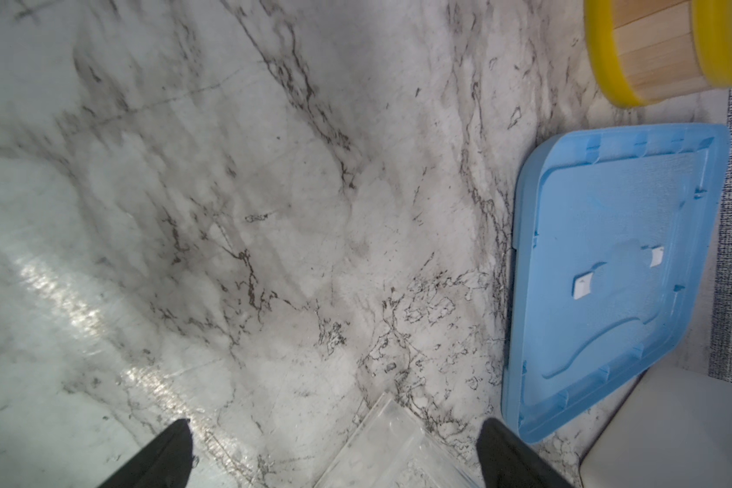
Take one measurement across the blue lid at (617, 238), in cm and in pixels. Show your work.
True span ~ 25.1 cm
Edge pixels: (607, 395), (625, 127)
Apparent span = sqrt((625 - 607)**2 + (395 - 127)**2) = 269 px
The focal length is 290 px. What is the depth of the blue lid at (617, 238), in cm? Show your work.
Distance from the camera = focal length * true span / apparent span = 290 * 25.1 / 269 = 27.1 cm
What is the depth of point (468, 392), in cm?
23.7
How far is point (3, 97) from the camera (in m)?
0.099
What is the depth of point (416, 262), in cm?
18.8
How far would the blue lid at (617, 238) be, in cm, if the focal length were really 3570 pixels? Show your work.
Distance from the camera = focal length * true span / apparent span = 3570 * 25.1 / 269 = 333.1 cm
